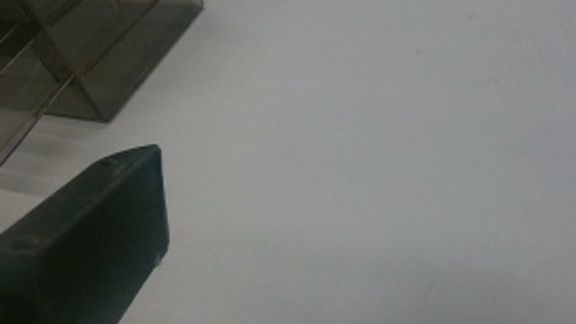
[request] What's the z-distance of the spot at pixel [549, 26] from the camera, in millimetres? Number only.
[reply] 262
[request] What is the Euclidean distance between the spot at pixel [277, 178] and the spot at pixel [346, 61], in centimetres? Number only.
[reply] 9.5
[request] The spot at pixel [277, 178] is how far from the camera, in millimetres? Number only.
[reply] 231
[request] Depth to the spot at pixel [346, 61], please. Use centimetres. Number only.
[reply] 27.9
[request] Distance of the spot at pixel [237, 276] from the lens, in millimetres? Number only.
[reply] 201
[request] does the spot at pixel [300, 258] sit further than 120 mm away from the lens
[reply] yes
